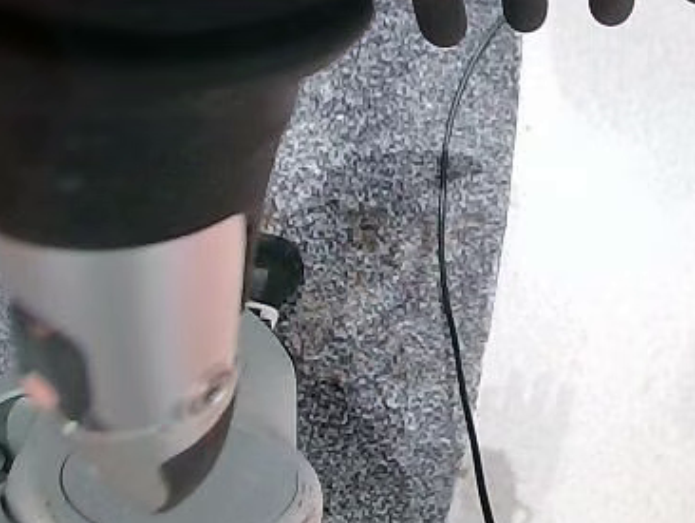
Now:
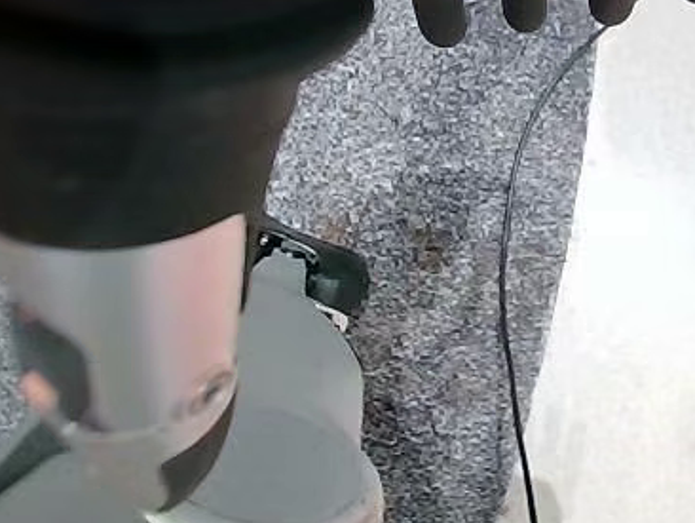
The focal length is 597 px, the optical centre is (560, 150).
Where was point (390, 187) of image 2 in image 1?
[316, 168]
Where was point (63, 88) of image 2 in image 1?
on the gripper
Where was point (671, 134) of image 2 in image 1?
[602, 92]
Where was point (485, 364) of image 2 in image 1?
[432, 335]
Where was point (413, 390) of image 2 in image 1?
[360, 369]
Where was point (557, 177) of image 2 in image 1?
[491, 145]
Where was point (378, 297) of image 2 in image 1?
[315, 281]
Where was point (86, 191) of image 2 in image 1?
on the gripper
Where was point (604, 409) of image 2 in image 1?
[554, 365]
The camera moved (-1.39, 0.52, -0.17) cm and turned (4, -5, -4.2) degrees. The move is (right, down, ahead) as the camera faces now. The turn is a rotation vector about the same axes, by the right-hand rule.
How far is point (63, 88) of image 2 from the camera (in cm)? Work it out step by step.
Match in image 1: it moves with the camera, so can't triangulate
Estimated depth ≈ 4.1 cm
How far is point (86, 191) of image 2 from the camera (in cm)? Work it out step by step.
Match in image 1: it moves with the camera, so can't triangulate
Estimated depth ≈ 4.7 cm
